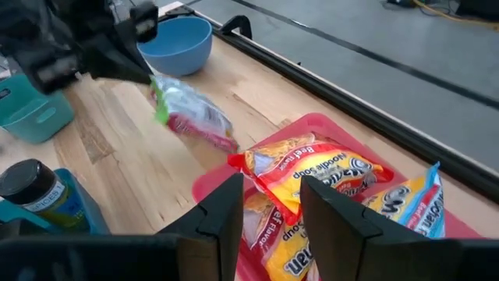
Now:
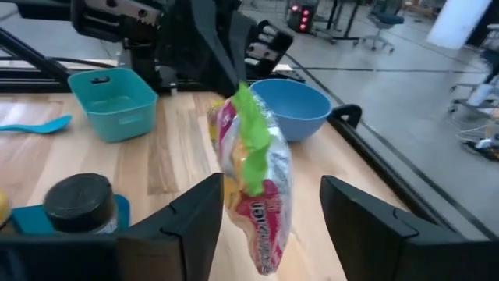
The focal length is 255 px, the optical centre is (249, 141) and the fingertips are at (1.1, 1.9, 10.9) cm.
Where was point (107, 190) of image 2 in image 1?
[39, 166]
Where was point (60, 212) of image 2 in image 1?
[10, 191]
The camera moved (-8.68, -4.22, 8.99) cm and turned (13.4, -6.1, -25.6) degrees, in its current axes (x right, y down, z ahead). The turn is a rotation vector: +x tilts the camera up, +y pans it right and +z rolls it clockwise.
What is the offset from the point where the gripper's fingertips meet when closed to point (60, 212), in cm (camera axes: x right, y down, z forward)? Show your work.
Same point in image 1: (10, 191)
Lens distortion: small
With the camera's turn undone = (10, 191) rotated by (-13.4, 6.1, 25.6) degrees = (41, 148)
Parallax in y = 148 - 212 = -64 px
Pixels from centre = 148 - 141 = 7 px
Depth = (focal length * move down - pixels from centre * move ahead) / parallax = (255 * (-4.22) - 7 * 8.99) / (-64) = (-1076.1 - 62.93) / (-64) = -1139.03 / (-64) = 17.8 cm
Right of the camera ~ -13.4 cm
Down from the camera ~ 5.0 cm
Offset = (right, down, depth) - fingertips = (-13.4, 5.0, 17.8) - (1.1, 1.9, 10.9) = (-14.5, 3.1, 6.9) cm
Between the fingers? no
